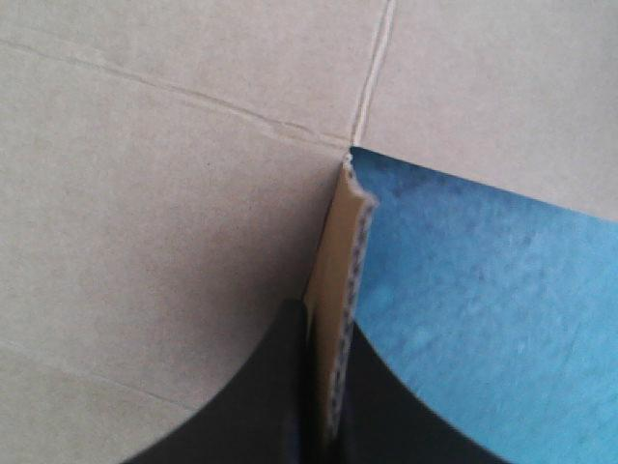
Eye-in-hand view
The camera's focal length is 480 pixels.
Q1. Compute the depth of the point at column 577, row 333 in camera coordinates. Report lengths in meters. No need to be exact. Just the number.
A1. 0.18

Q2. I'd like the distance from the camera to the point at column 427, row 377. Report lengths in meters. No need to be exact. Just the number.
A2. 0.18

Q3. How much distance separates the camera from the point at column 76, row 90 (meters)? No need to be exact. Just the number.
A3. 0.17

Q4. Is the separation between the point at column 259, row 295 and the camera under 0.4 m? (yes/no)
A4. Yes

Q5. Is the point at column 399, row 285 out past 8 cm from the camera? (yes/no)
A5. Yes

